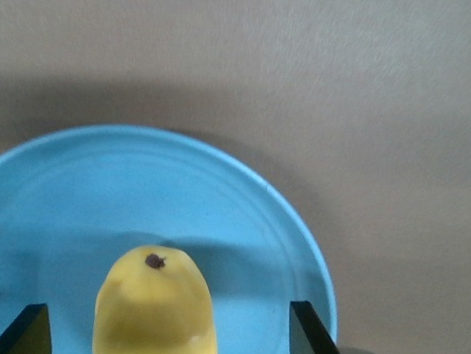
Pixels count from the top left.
The axial distance from the jaws to the blue plate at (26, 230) is 1.4 inches.
To be in line with the blue plate, the fingertips should slide 2.8 inches left.
Along the camera's viewing axis, the potato is 5.7 inches out.
In the gripper's frame, the blue plate sits relative to its pointing line, up or down, at 1.0 inches up.
